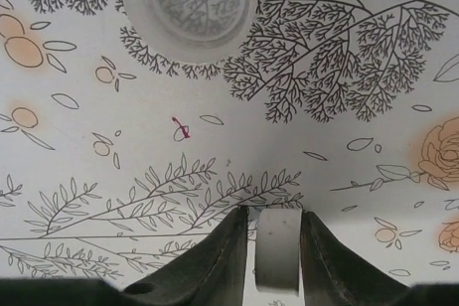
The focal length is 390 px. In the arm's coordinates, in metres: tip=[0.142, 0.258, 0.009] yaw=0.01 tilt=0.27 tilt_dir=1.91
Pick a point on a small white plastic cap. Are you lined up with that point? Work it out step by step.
Small white plastic cap: pixel (278, 253)
Where the gripper would land: (272, 217)
Error right in the image ≈ 0.004 m
Error up in the image ≈ -0.001 m
Image right, in the arm's axes = (cos(yaw), sin(yaw)) = (cos(0.01), sin(0.01)) = (1.000, 0.010)
Image up, in the arm's axes = (-sin(yaw), cos(yaw)) = (-0.010, 1.000)
Move = error right × image right + error up × image up = 0.004 × (1.000, 0.010) + (-0.001) × (-0.010, 1.000) = (0.004, -0.001) m
Target = tip + move = (0.142, 0.258) + (0.004, -0.001) = (0.146, 0.257) m
Distance to move = √(0.004² + (-0.001)²) = 0.004 m
Lined up (within 0.02 m)? 0.004 < 0.02, so yes
